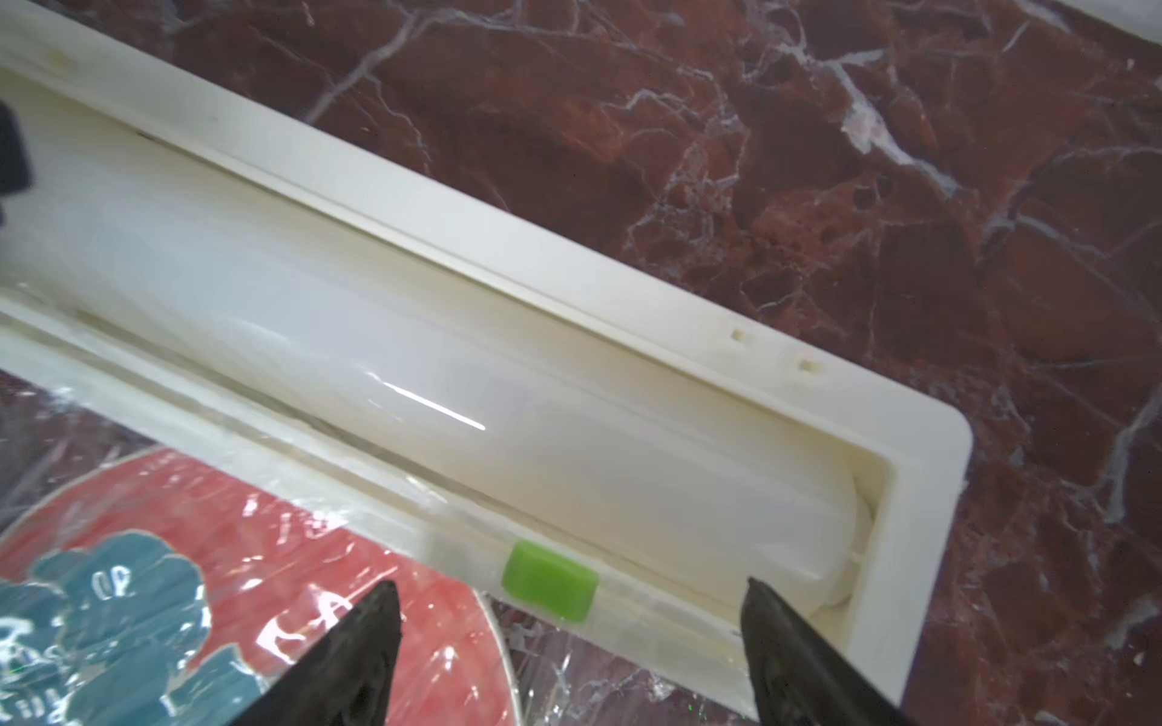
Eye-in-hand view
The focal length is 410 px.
How long is the green slider in reality? [millimeters] Answer in JSON.
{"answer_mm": 23}
Where along the depth axis is the plastic wrap, counting from the camera? [millimeters] Answer in JSON.
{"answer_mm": 164}
